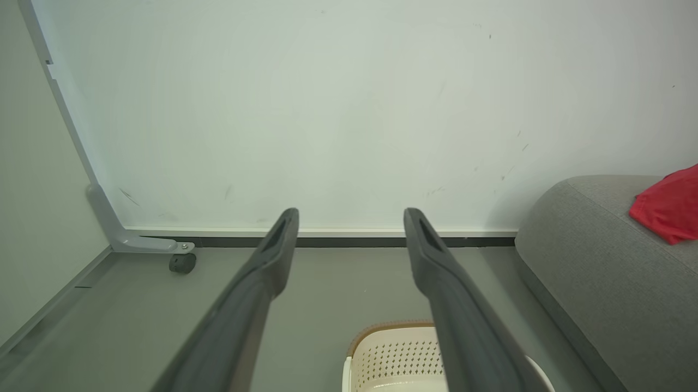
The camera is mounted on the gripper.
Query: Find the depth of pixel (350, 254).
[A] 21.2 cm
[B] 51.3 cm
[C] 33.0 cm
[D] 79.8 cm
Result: D
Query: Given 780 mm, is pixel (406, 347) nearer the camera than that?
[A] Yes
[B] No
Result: A
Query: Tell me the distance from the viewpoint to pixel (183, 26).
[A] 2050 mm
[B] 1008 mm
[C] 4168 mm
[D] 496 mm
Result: D
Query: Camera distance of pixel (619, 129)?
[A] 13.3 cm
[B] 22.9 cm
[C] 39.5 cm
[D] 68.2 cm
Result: D
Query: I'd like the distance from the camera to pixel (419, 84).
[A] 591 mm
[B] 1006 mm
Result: A
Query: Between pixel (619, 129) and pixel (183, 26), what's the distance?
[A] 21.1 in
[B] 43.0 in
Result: B
